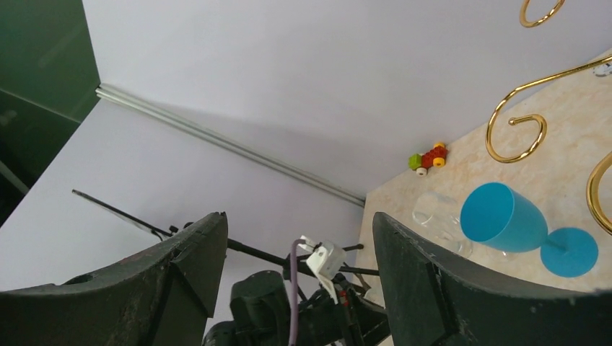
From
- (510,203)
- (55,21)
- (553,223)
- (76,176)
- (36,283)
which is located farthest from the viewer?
(55,21)

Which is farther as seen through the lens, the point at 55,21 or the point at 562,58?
the point at 55,21

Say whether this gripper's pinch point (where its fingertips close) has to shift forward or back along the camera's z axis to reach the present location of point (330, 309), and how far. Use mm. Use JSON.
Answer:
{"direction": "forward", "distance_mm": 265}

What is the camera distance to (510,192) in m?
0.402

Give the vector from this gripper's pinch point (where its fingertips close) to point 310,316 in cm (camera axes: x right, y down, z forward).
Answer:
(1.0, 16.6, 26.0)

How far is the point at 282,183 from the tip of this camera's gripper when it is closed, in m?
0.926

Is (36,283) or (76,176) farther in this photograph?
(76,176)

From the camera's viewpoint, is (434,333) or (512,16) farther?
(512,16)

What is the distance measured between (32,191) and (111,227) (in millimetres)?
210

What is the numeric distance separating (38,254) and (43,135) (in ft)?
4.151

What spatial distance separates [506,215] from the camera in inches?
17.11

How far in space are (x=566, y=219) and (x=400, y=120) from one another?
1.338 feet

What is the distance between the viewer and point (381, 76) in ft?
2.259

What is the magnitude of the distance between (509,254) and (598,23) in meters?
0.400

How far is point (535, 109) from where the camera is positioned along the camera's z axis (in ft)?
1.977

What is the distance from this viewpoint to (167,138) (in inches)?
38.25

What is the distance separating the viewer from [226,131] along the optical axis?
3.292ft

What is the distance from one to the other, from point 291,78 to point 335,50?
0.138m

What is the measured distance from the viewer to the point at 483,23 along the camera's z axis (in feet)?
1.766

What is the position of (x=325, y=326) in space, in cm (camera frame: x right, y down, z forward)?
(2.5, 19.7, 40.5)

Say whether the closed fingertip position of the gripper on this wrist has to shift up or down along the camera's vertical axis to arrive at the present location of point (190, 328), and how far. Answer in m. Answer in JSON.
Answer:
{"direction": "down", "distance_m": 0.030}

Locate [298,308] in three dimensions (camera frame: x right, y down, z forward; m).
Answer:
(-0.010, 0.177, 0.414)

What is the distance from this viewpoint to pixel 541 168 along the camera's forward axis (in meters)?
0.543

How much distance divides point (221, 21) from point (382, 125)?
45.6 cm

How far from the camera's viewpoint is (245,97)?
0.849 meters

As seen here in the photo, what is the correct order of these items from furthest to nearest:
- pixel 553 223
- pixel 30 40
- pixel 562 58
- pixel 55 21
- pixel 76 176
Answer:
pixel 30 40, pixel 55 21, pixel 76 176, pixel 562 58, pixel 553 223

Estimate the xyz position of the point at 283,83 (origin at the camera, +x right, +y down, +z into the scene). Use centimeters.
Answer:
(-5.5, -22.7, 77.6)
